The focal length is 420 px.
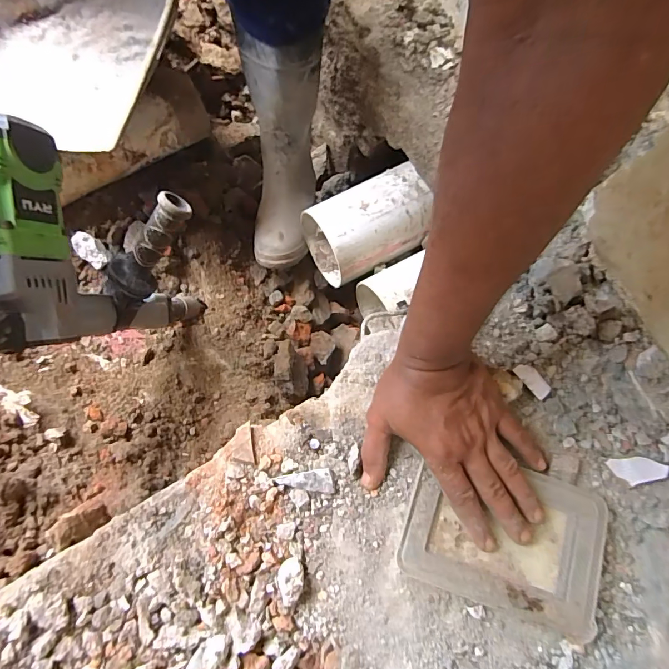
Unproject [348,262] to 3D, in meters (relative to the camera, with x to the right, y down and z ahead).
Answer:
(0.020, -0.112, 0.670)

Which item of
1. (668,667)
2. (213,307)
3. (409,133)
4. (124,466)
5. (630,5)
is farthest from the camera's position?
(213,307)

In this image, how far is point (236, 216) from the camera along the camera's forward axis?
815mm

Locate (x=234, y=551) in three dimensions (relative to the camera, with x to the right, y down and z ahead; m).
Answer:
(-0.089, 0.193, 0.360)

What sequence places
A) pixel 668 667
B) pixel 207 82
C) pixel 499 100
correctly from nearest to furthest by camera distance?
pixel 499 100, pixel 668 667, pixel 207 82

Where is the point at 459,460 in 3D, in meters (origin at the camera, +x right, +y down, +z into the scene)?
(0.097, 0.099, 0.332)

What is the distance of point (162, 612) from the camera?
0.346m

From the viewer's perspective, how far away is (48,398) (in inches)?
24.61

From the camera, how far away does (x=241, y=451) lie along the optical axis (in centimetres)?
38.8

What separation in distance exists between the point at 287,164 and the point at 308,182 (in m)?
0.062

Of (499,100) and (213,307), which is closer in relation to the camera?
(499,100)

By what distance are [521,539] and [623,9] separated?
33.4 cm

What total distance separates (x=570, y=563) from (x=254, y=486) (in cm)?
27.2

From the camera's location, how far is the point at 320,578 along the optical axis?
0.362 meters

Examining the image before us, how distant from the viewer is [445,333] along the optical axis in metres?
0.303

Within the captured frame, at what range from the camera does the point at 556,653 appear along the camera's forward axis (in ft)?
1.095

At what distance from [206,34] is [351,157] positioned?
43.8 centimetres

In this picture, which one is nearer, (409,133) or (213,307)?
(409,133)

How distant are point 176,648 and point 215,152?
79.9cm

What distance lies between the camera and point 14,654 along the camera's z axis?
30.8 cm

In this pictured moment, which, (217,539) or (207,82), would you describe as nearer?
(217,539)

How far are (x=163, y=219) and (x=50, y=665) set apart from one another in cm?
45.5

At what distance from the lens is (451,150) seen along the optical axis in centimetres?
23.6
